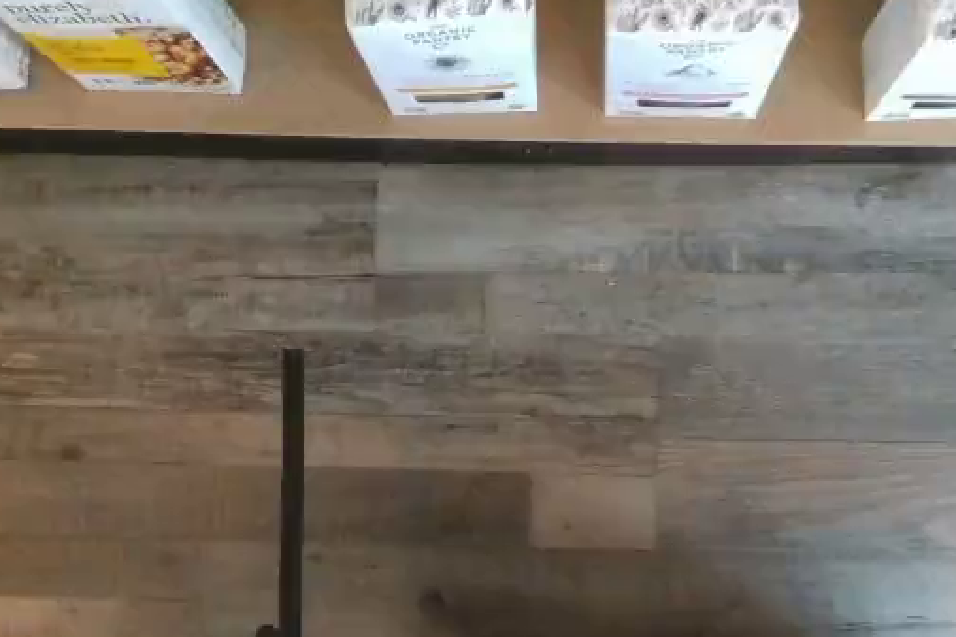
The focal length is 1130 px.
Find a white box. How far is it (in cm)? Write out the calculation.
Pixel: (440, 0)
Edge pixels: (347, 23), (534, 18)
Size in the image = √((534 - 347)² + (23 - 18)²) = 187 px
Physical size ≈ 12.3 cm
Depth = focal length · physical size / size in the image = 1130 · 12.3 / 187 = 74.3 cm
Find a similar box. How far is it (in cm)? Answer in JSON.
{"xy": [117, 2], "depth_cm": 76.8}
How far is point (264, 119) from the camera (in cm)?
93.6
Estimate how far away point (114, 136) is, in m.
0.97
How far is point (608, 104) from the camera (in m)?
0.88
